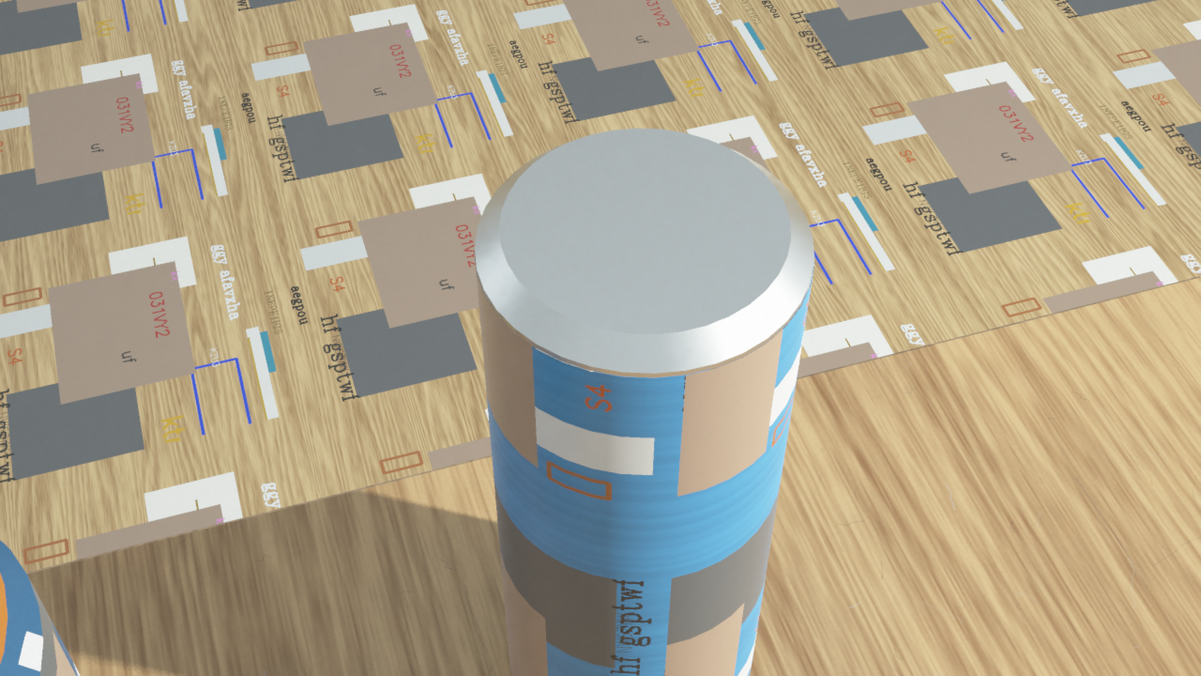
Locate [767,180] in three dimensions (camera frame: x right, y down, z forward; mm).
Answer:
(26, -25, 239)

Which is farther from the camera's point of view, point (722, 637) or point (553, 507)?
point (722, 637)

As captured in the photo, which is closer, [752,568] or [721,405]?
[721,405]

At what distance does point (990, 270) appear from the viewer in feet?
4.491

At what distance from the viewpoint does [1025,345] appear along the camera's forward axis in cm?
39.4

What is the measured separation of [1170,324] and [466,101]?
118.2cm

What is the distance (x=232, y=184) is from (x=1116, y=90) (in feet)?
2.910

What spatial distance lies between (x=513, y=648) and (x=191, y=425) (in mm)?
993

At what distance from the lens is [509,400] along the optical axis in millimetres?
240

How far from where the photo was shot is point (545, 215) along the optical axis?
0.768 feet

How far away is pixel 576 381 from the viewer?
22.3 centimetres

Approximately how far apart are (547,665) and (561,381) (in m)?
0.091

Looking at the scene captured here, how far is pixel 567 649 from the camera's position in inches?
11.21

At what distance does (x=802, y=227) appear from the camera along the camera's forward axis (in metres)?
0.236

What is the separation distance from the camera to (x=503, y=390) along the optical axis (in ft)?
0.788

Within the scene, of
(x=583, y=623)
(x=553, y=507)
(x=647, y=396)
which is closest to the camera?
(x=647, y=396)

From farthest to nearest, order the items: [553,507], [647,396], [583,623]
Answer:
[583,623]
[553,507]
[647,396]

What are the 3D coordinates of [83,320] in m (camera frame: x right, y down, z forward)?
(-0.454, -0.015, 1.326)

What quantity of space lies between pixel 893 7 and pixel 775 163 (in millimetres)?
289

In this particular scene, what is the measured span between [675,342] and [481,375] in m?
1.074

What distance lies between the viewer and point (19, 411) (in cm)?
125.9

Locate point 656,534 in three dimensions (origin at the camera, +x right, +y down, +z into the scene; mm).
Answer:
(9, 33, 250)
